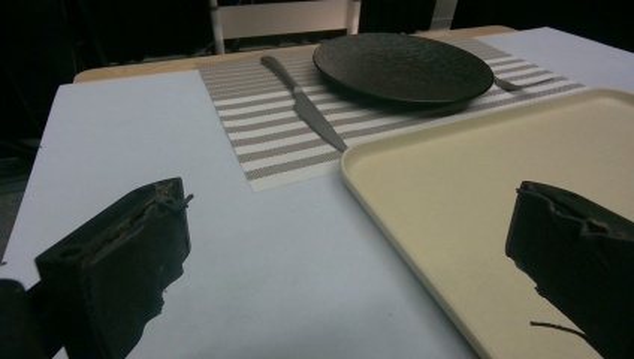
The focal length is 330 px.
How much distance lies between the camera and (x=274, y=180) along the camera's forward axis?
247mm

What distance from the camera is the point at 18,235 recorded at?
20.0 cm

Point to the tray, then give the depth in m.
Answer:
(479, 195), 0.240 m

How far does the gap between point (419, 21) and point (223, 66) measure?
101.51 inches

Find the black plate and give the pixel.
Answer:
[404,66]

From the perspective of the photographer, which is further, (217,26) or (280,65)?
(217,26)

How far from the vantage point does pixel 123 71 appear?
17.21 inches

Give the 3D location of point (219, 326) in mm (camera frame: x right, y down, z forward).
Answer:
(-49, 74, 162)

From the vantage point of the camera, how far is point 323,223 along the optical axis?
216 millimetres

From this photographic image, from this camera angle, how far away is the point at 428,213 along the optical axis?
0.732 ft

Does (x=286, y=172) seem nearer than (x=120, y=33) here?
Yes

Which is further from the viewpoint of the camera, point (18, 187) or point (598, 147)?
point (18, 187)

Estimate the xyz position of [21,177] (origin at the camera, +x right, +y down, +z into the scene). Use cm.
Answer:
(-103.7, -1.0, 113.0)

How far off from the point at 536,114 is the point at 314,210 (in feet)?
0.90

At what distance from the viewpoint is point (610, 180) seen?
0.26m

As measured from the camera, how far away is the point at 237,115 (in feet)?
1.04

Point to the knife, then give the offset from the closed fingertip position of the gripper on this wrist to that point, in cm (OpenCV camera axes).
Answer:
(302, 105), offset (-2.4, -8.4, 22.0)

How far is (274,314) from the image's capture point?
6.61 inches

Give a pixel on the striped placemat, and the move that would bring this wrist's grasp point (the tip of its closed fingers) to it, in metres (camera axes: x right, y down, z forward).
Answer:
(269, 135), offset (-0.052, -0.048, 0.181)

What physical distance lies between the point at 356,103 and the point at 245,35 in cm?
152.7

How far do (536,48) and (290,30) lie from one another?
1.45 meters
